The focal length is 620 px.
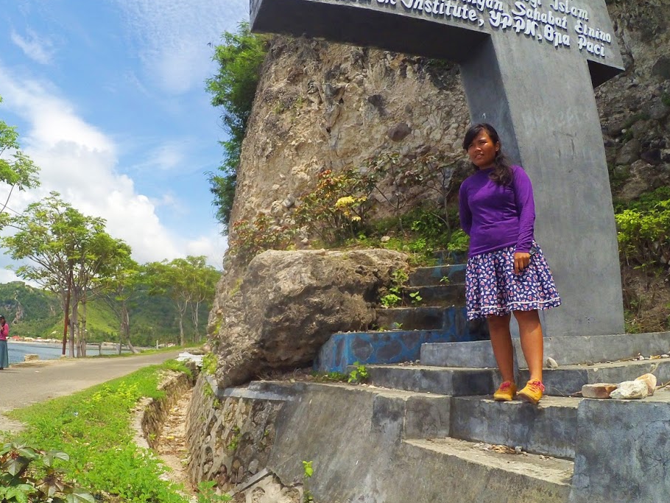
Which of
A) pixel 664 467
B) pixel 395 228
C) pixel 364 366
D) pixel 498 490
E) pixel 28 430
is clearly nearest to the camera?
pixel 664 467

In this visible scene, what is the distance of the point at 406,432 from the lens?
149 inches

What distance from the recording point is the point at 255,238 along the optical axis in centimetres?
850

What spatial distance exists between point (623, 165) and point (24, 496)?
320 inches

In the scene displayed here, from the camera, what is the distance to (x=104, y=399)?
366 inches

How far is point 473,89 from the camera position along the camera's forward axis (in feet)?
19.0

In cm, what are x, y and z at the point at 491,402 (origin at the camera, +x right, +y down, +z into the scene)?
(87, 87, 376)

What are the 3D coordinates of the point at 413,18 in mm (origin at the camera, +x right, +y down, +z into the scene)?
(601, -1873, 5219)

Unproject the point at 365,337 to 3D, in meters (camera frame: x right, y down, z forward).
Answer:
(0.23, 0.70, 5.19)

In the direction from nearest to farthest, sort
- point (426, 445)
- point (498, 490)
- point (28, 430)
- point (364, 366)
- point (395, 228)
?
point (498, 490) → point (426, 445) → point (364, 366) → point (28, 430) → point (395, 228)

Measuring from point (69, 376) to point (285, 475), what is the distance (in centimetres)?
1199

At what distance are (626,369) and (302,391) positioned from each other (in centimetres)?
224

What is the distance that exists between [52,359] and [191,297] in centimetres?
1827

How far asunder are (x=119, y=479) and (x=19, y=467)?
1415 millimetres

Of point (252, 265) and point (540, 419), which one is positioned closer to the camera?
point (540, 419)

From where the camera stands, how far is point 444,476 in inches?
132

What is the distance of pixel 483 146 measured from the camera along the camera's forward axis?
413cm

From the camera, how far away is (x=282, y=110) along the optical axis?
13.1 m

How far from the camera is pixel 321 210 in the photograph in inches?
329

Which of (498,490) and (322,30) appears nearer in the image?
(498,490)

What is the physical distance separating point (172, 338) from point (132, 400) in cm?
5494

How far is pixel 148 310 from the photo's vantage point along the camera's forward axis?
238 feet
